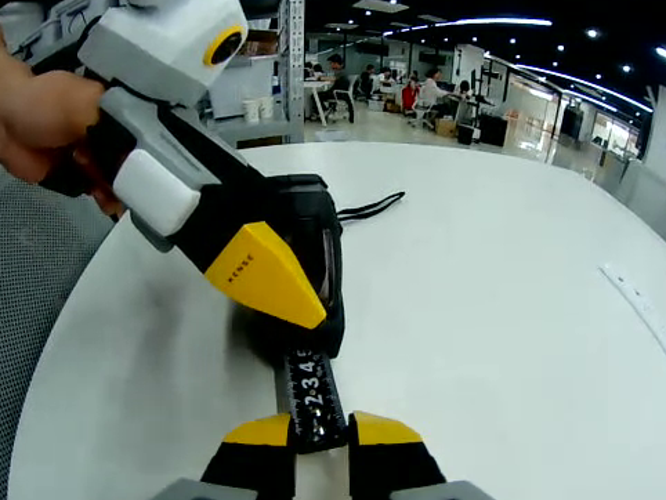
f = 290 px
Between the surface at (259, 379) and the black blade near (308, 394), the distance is 0.043 m.
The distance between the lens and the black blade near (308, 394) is 0.115 m.
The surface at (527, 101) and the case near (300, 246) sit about 5.982 m from each other.
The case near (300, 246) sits 0.134 m from the camera.
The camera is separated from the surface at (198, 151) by 0.143 m.
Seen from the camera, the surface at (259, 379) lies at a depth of 0.144 m.
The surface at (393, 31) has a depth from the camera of 4.705 m.
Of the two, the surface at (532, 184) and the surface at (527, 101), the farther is the surface at (527, 101).
